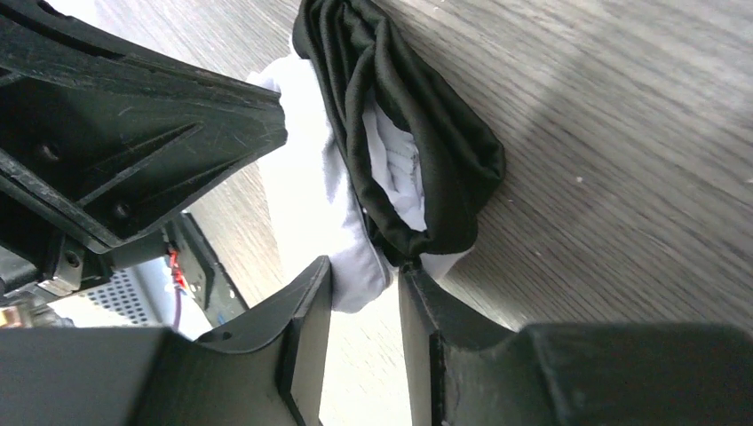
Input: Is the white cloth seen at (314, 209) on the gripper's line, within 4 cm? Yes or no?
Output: Yes.
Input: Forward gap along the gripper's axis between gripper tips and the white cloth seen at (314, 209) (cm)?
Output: About 1.3 cm.
